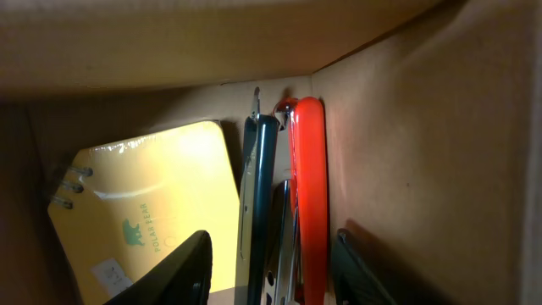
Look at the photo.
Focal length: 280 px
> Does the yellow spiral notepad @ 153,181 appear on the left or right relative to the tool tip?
left
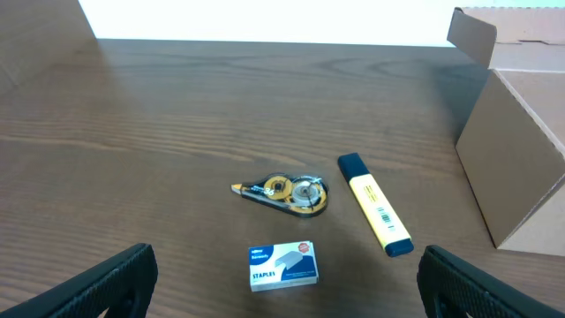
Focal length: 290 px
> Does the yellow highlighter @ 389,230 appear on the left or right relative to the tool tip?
right
